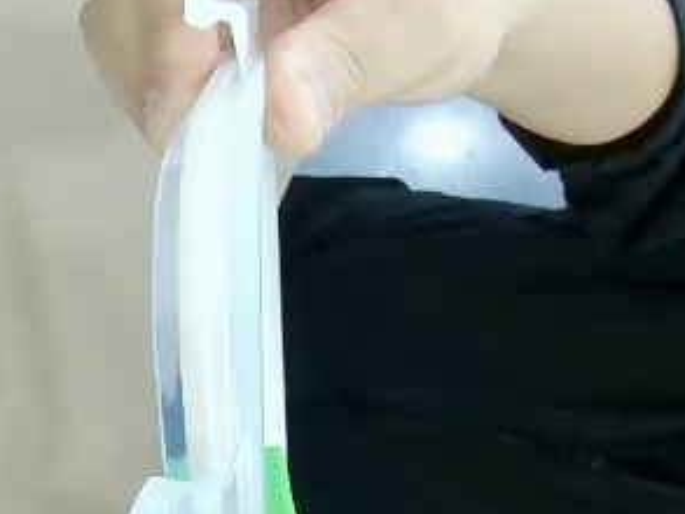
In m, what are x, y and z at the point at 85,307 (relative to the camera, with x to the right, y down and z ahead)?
(-0.152, 0.029, 0.490)

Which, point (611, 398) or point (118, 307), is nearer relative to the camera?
point (611, 398)

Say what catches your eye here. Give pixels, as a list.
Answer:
- lid (218, 272)

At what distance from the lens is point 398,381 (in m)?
0.539

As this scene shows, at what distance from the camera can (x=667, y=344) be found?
1.448 feet

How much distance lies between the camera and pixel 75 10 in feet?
1.556

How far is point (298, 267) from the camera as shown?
63.0 centimetres

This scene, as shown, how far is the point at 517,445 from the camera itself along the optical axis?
479mm

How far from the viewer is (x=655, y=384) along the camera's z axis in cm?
43.9

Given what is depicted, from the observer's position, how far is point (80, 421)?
0.490 metres

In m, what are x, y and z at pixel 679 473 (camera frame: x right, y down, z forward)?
(0.182, 0.111, 0.424)

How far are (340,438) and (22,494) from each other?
0.685 ft

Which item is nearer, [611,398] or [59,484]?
[611,398]

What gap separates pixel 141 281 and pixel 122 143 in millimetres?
86

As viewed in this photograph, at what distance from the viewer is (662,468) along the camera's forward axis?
1.408 ft

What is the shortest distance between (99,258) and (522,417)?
0.265 meters

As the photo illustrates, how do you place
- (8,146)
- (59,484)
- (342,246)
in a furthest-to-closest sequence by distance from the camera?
1. (342,246)
2. (59,484)
3. (8,146)

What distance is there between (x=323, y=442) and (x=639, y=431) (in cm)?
22.0
